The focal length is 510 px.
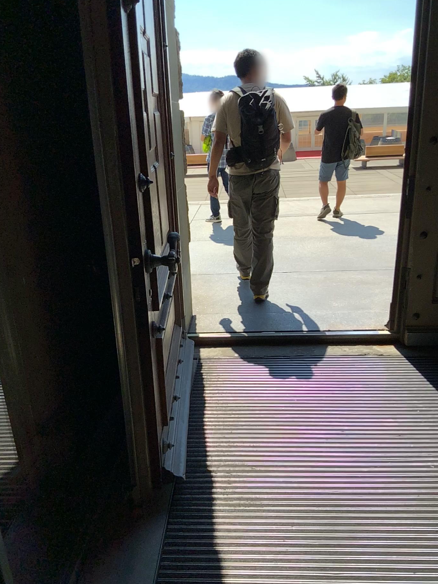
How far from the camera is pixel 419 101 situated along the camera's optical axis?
9.01 feet

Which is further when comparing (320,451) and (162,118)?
(320,451)

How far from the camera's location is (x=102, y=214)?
1.56 meters

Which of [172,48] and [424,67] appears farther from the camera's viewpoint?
[424,67]

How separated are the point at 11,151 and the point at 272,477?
1.62m

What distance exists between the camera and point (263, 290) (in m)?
3.94

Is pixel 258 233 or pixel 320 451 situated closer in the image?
pixel 320 451

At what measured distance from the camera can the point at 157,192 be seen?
175cm

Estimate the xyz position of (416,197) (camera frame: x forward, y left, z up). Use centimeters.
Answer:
(291, -113, 54)

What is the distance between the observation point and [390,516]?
1.86 metres

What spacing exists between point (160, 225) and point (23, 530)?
119 cm

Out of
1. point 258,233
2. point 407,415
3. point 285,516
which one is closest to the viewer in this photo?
point 285,516

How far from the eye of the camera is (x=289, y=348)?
315 cm

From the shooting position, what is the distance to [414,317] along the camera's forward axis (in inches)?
125

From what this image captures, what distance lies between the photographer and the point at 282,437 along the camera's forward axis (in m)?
2.32

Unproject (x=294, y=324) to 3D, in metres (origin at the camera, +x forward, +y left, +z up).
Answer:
(3.41, -0.51, -0.22)

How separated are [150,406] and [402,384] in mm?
1514

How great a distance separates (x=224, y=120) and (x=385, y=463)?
2597 mm

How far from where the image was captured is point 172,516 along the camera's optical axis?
1.90 meters

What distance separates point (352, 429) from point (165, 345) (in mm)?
1003

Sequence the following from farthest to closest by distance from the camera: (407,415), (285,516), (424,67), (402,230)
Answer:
(402,230) → (424,67) → (407,415) → (285,516)

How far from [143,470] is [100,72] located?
4.45 ft

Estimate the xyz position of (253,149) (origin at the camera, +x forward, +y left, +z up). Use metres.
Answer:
(3.64, -0.25, 1.02)
